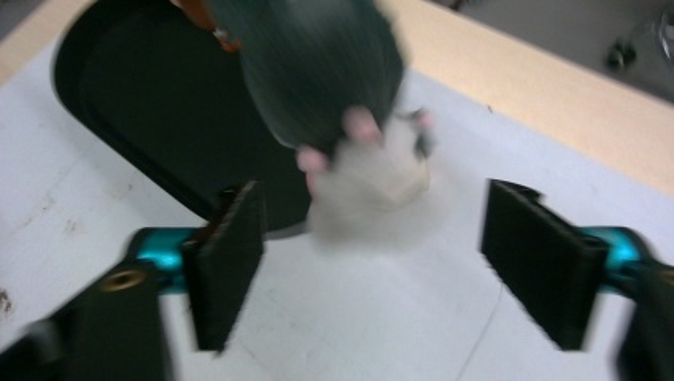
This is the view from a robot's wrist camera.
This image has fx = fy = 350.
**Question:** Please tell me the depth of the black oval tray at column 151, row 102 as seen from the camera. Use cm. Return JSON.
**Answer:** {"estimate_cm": 30.4}

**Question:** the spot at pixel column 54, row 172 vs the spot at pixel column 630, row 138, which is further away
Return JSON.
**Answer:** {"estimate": "spot at pixel column 54, row 172"}

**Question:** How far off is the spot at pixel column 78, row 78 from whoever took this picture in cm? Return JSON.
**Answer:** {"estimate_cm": 31.4}

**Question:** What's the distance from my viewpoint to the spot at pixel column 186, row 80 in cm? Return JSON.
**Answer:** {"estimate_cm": 30.7}

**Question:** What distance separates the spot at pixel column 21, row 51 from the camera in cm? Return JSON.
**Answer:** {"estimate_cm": 37.3}

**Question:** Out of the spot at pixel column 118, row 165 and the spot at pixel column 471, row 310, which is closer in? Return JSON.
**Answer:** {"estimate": "spot at pixel column 471, row 310"}

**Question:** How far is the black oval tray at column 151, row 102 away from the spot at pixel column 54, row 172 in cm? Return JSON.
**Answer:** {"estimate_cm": 10.1}

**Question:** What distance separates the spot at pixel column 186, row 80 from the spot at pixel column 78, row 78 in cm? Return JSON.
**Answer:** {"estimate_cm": 10.3}

